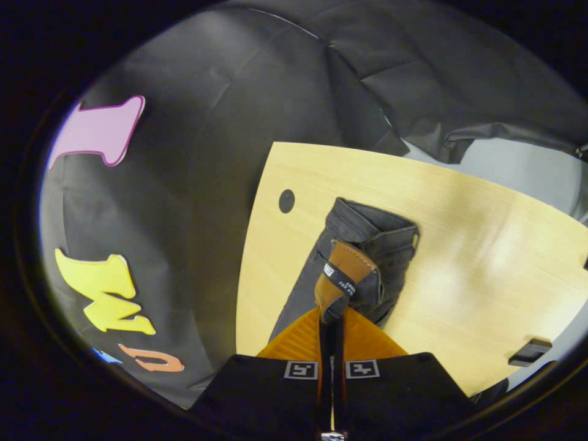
Depth comparison of the table at column 487, row 245 and the surface at column 339, row 361: the farther is the table at column 487, row 245.
The camera's distance to the surface at column 438, row 309 comes out to 20 cm.
The 3D distance between the surface at column 320, row 327 and the table at column 487, row 245 comes to 24 cm.
A straight line from the surface at column 339, row 361 to the surface at column 228, row 220 would be 48 cm long.
The surface at column 195, row 274 lies at roughly 47 cm from the camera.
Of the surface at column 190, row 301 and the surface at column 320, row 327, the one with the larger depth is the surface at column 190, row 301.
Looking through the camera, the surface at column 184, row 328 is about 48 cm away.
The direct distance between the surface at column 438, row 309 and the surface at column 195, row 274 works out to 55 cm.
